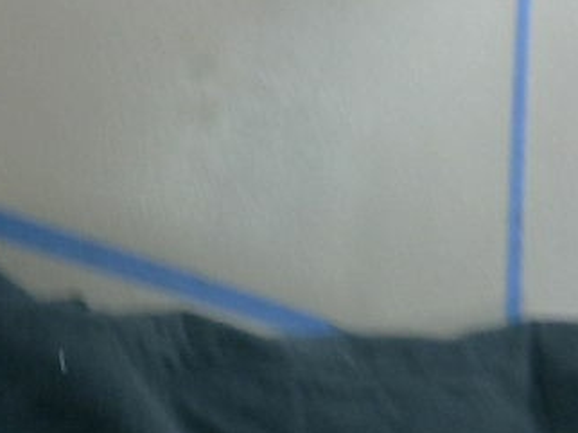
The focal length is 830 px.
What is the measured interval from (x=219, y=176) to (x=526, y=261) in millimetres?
182

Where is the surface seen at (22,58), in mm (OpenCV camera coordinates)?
(-94, -56, 289)

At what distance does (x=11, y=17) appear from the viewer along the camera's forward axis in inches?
11.41

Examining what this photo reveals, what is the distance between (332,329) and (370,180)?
2.81 inches

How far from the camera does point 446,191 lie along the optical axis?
402 millimetres

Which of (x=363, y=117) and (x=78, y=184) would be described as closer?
(x=78, y=184)

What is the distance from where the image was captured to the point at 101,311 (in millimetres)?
282

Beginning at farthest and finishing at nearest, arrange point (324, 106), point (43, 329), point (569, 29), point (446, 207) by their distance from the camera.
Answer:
point (569, 29) > point (446, 207) > point (324, 106) > point (43, 329)

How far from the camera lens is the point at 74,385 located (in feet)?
0.849

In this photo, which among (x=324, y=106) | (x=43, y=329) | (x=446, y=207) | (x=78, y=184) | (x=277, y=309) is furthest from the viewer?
(x=446, y=207)

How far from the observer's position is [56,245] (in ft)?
0.925

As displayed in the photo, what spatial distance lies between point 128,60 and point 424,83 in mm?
157

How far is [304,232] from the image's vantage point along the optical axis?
342 mm

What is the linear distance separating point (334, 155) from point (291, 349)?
0.088 metres

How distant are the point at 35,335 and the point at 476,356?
0.201 meters

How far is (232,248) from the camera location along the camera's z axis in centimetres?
32.0

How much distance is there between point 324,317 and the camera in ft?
1.111

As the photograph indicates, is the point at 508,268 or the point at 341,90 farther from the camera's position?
the point at 508,268

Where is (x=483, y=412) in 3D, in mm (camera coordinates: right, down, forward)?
(83, 83, 366)

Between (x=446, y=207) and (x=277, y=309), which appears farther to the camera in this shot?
(x=446, y=207)

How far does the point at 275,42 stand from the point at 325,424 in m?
0.158

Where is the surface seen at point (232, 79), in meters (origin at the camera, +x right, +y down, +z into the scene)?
(-0.023, -0.056, 0.338)

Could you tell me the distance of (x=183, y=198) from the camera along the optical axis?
0.313 metres
